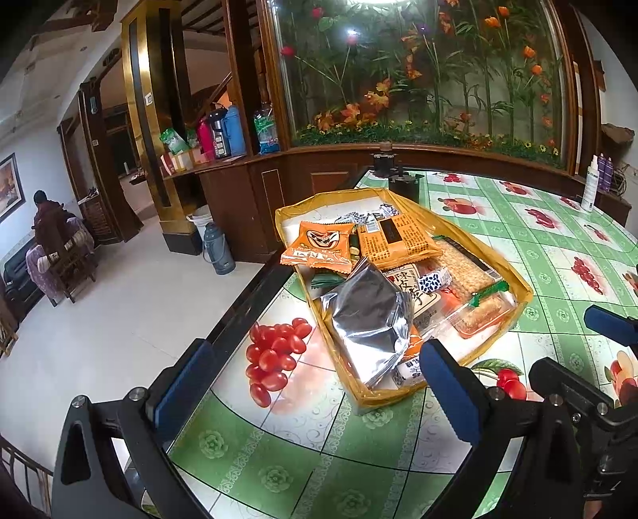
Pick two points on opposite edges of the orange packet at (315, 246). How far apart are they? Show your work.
True size ≈ 5.9 cm
Opposite edges: (290, 246), (349, 248)
Size in the image = √((349 - 290)² + (248 - 246)²) = 59 px
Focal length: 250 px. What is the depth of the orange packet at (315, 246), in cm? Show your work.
Depth = focal length · true size / size in the image = 250 · 5.9 / 59 = 25.0 cm
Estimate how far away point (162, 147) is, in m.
1.45
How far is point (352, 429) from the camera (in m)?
0.14
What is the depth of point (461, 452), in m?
0.11
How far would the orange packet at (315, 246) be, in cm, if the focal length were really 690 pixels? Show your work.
Depth = focal length · true size / size in the image = 690 · 5.9 / 59 = 69.0 cm
